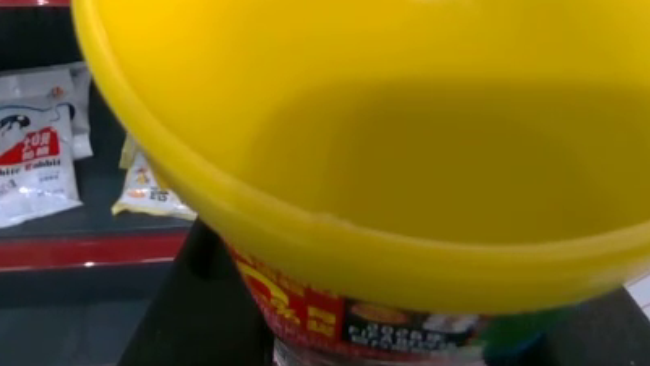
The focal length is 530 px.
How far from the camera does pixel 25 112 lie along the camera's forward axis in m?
0.693

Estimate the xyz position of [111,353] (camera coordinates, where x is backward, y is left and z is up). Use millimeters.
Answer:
(-953, 372, -298)

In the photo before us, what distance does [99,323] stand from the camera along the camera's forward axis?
97.8 cm

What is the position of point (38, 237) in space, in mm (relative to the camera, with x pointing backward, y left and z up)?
(-657, 350, -66)

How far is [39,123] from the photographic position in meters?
0.686

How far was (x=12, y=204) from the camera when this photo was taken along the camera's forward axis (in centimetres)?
65.7

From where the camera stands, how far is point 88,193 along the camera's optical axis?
0.686 metres

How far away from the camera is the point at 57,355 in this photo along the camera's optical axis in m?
0.952

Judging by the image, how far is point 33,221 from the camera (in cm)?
66.3

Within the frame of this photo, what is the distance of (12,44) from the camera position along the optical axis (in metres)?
0.747

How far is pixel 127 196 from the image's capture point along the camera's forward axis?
0.667 m

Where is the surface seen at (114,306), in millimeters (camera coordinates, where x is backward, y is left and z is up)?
(-991, 383, -226)
